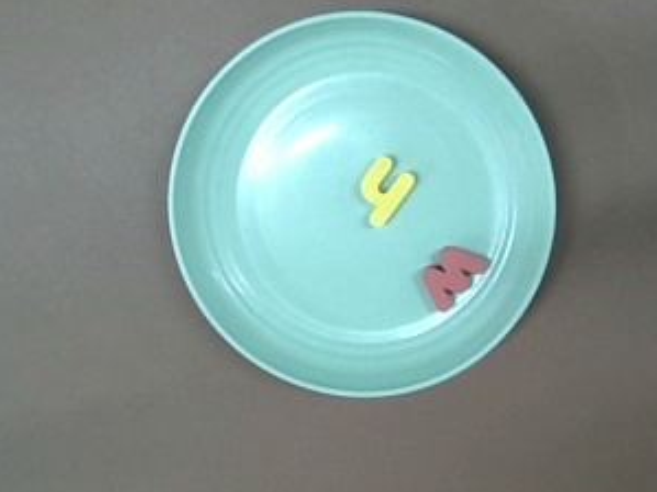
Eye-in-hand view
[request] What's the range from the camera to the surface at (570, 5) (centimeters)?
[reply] 42.7 cm
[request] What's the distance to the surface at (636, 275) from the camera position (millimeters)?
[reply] 447 mm
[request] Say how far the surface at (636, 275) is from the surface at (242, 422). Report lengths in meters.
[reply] 0.234 m
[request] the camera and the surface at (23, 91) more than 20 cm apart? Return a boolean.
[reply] True
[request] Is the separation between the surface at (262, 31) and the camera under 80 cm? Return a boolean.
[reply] True
